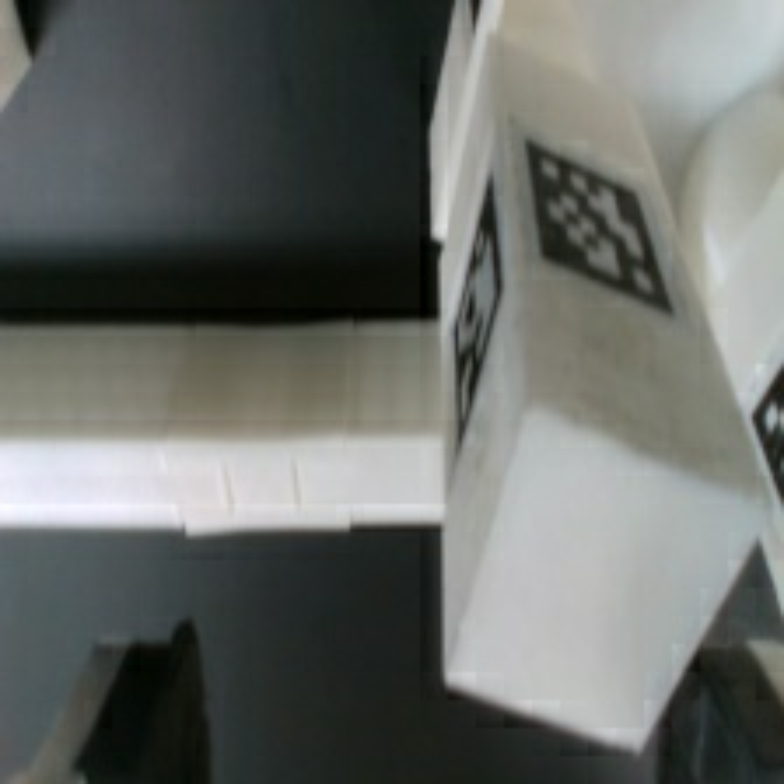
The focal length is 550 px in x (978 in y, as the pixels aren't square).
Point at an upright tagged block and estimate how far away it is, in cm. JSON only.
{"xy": [579, 351], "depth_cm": 6.8}
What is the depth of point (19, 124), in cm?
15.3
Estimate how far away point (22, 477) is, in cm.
16.0
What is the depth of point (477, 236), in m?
0.09
